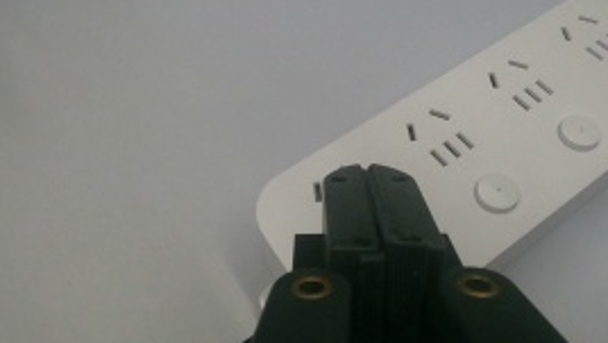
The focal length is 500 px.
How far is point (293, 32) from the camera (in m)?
0.253
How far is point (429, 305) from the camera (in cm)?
7.3
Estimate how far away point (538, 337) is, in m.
0.060
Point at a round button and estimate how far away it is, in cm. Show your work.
Location: (495, 191)
Endpoints: (475, 193), (518, 193)
Apparent span = 518 - 475 = 43 px
Real span ≈ 1.4 cm
Distance = focal length * real span / apparent span = 500 * 1.4 / 43 = 16.3 cm
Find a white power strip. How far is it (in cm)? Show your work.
Location: (511, 135)
Endpoints: (456, 66), (551, 222)
Apparent span = sqrt((551 - 456)^2 + (222 - 66)^2) = 183 px
Real span ≈ 7.0 cm
Distance = focal length * real span / apparent span = 500 * 7.0 / 183 = 19.1 cm
